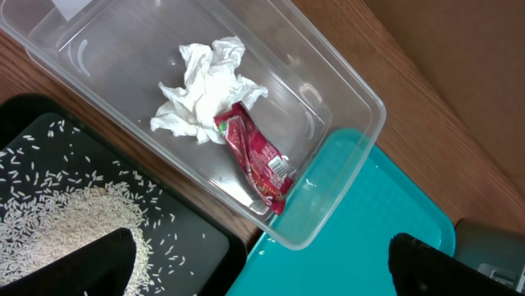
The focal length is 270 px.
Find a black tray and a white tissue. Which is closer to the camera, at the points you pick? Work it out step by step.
Black tray: pixel (214, 253), depth ≈ 31.7 cm
White tissue: pixel (216, 90), depth ≈ 27.6 cm
Compare the depths: 27.6 < 31.7
Closer to the camera: white tissue
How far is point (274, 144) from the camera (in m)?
0.35
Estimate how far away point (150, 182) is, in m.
0.30
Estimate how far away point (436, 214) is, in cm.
44.0
